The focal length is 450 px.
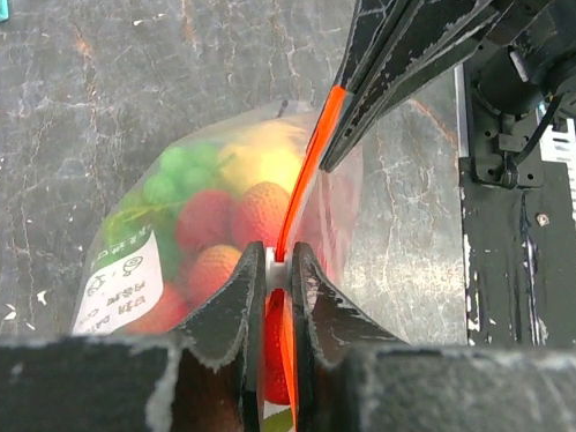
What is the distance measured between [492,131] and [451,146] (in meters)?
0.04

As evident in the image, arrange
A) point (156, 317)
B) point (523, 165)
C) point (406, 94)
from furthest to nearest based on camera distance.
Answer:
point (523, 165), point (156, 317), point (406, 94)

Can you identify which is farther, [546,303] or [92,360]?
[546,303]

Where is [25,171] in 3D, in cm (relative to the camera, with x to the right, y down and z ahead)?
(-22.2, -3.8, 37.7)

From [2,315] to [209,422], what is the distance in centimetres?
36.4

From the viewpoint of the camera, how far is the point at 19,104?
1.286 feet

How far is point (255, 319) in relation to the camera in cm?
9.4

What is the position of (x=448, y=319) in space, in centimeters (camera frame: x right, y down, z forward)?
(13.7, 8.8, 39.0)

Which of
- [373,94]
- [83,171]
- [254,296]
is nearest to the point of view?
[254,296]

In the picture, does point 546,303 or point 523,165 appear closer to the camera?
point 546,303

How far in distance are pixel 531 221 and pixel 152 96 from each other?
1.218ft

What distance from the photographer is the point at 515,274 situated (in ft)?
1.33

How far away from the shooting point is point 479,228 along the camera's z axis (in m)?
0.41

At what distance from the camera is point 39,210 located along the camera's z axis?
1.215 feet

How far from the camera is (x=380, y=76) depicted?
13.8cm

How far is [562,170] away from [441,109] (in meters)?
0.13

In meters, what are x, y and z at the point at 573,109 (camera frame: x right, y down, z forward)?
(0.299, -0.112, 0.464)

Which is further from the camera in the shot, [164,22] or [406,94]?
[164,22]

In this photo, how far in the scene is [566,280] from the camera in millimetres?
409

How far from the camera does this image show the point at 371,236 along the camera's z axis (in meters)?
0.40

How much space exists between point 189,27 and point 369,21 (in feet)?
1.16

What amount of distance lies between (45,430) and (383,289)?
37.5 cm

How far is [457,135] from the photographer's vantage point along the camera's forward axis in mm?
439
